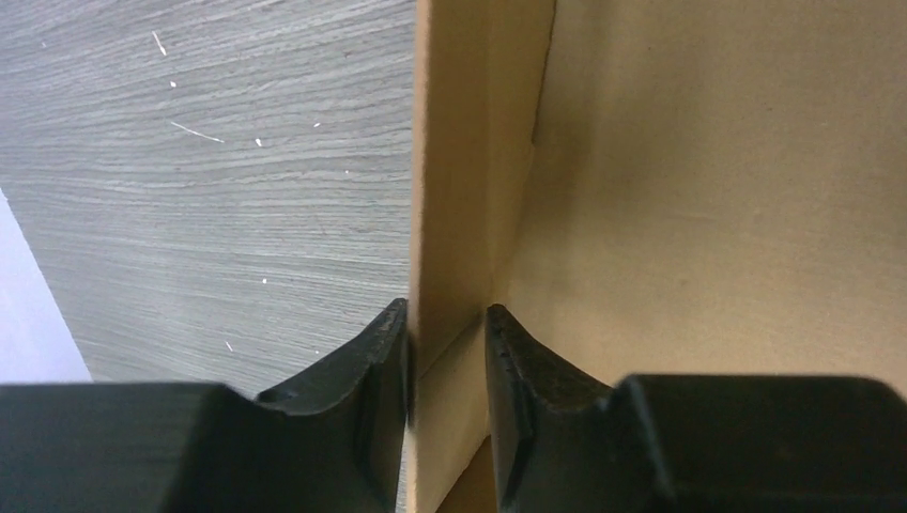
**What is the distance between the camera and the box at x=659, y=150?**
About 13.1 cm.

**I need to line up with the box at x=659, y=150. How far sideways?**
Something like 6.1 cm right.

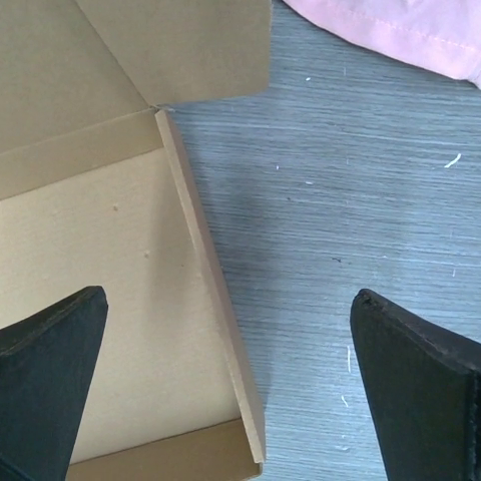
**What is the distance between the camera and the box at x=6, y=192?**
About 26.6 cm.

**I need to line up with the box at x=6, y=192. How far sideways?**
Something like 13.6 cm left.

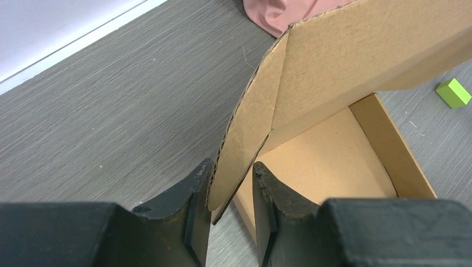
**What is the distance between the camera and the paper box at x=313, y=79?**
About 10.8 cm.

**I need to line up with the paper box at x=313, y=79. How far sideways?**
Something like 3.7 cm right.

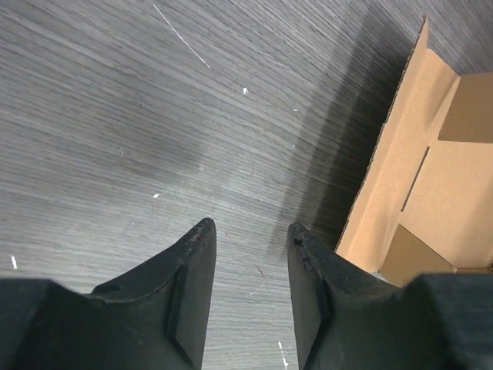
**What is the distance between the camera and the box at x=477, y=162?**
About 32.6 cm.

**I need to line up with the box at x=477, y=162. How far sideways?**
Something like 22.2 cm right.

